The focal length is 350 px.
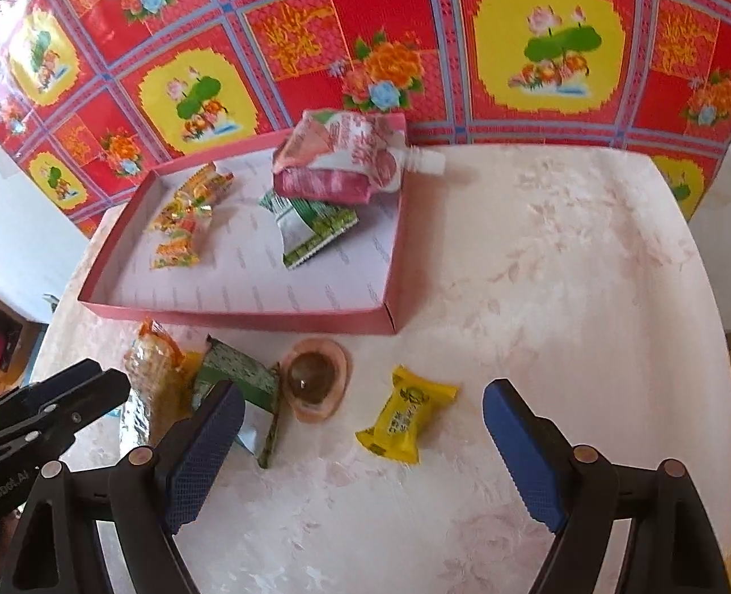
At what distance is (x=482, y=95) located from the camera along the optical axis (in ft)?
0.720

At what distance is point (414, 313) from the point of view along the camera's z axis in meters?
0.191

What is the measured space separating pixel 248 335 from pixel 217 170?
0.192m

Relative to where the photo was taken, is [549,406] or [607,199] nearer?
[549,406]

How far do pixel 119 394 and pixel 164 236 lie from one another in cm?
19.5

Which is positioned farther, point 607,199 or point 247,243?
point 247,243

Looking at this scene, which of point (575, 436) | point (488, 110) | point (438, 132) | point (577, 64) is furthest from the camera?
point (438, 132)

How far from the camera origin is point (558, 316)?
0.165 m

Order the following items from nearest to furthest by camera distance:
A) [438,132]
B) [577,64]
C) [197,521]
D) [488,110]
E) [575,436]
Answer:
1. [575,436]
2. [197,521]
3. [577,64]
4. [488,110]
5. [438,132]

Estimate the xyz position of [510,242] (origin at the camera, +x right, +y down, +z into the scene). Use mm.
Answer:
(88, -33, 197)

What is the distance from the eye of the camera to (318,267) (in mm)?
222

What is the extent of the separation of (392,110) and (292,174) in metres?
0.118

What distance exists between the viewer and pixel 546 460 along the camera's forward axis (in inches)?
2.65

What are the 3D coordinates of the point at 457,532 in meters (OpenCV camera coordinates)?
(0.042, 0.107, 0.128)

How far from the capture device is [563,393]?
0.145 metres

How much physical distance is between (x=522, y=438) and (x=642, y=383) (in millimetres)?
110

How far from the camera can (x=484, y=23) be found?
0.168m

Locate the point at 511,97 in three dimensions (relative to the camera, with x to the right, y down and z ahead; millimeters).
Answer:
(111, -150, 215)

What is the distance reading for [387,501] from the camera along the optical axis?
143mm

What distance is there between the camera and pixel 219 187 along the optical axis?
0.904 ft

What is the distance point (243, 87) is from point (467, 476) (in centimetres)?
30.7

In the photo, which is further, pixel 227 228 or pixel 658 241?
pixel 227 228

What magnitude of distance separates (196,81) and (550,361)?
0.325m
